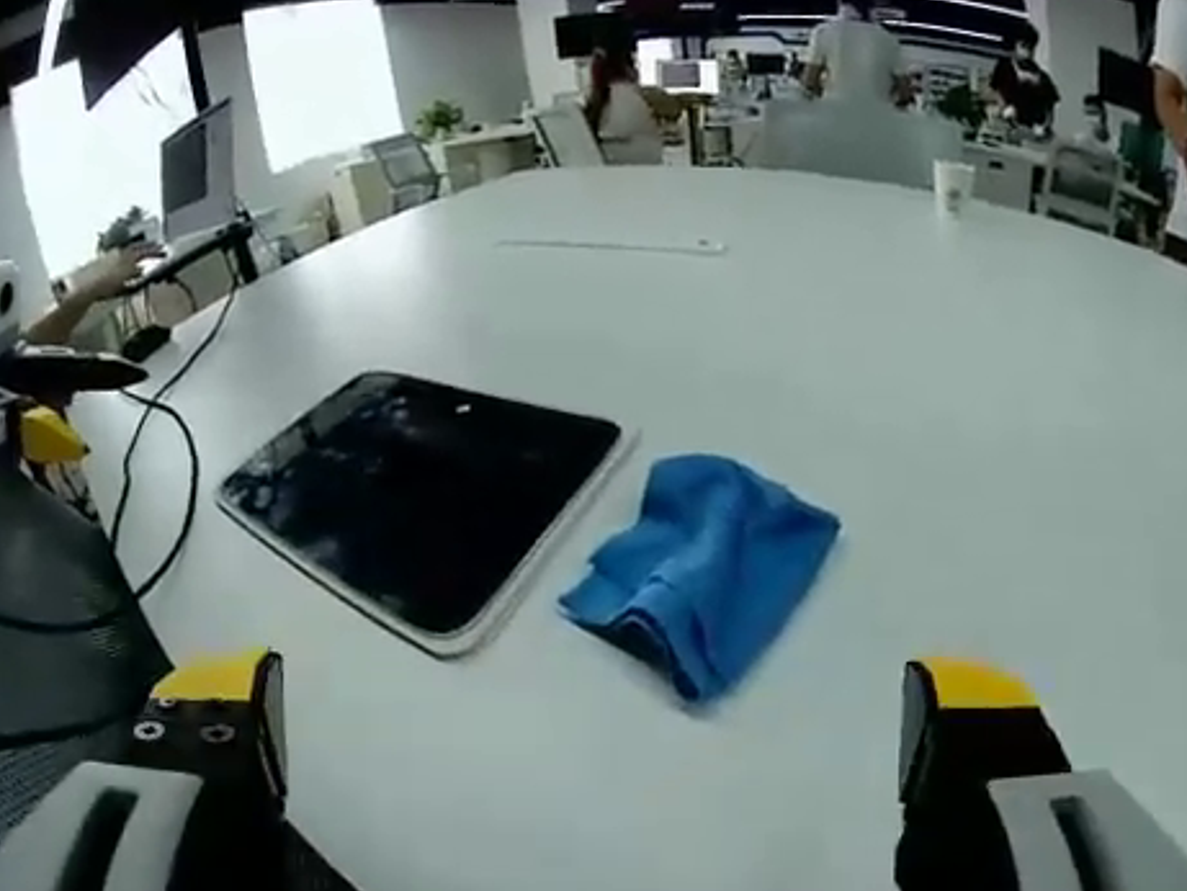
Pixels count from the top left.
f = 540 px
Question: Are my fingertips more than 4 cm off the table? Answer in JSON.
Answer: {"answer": true}

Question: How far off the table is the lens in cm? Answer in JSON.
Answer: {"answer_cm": 18.0}

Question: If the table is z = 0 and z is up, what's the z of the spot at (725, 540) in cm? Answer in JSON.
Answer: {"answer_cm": 2.2}

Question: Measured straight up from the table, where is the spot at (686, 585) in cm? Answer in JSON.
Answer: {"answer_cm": 2.3}

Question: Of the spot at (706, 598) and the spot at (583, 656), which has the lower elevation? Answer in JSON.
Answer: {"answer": "spot at (583, 656)"}

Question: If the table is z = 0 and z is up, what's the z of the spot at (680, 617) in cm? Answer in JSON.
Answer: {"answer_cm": 2.0}

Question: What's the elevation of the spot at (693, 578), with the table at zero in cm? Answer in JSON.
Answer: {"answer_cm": 2.3}

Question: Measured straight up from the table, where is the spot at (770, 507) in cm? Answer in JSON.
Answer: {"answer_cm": 2.0}

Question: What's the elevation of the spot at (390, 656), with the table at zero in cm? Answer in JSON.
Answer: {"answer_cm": 0.0}

